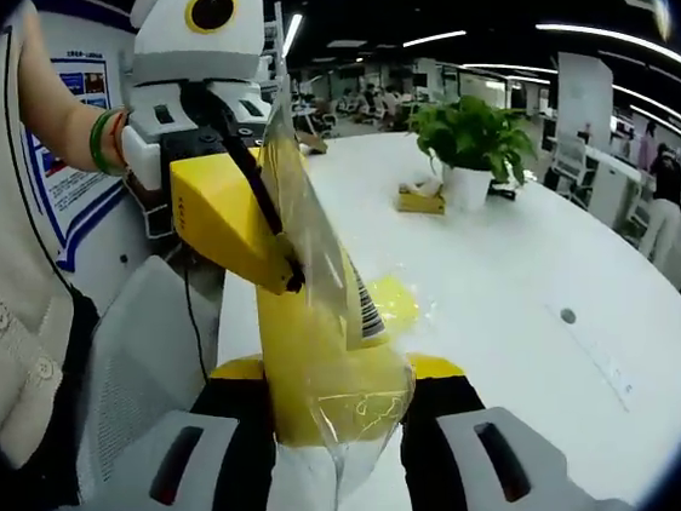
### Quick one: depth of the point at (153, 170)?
7.2 centimetres

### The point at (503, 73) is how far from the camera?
365.0 centimetres

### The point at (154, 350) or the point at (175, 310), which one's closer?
the point at (154, 350)

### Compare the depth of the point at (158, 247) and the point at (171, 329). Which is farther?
the point at (158, 247)

